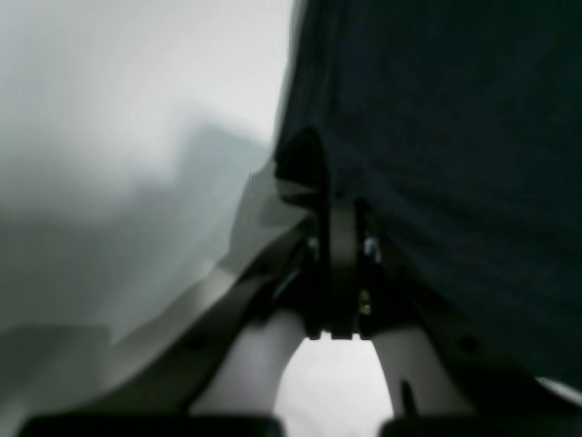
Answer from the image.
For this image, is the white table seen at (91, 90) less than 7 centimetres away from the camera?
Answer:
no
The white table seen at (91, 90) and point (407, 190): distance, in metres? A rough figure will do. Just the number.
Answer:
0.14
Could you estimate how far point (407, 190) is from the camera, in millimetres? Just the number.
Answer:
134
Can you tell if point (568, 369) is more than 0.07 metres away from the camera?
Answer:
yes
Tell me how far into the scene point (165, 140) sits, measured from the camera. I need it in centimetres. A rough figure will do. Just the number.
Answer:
15
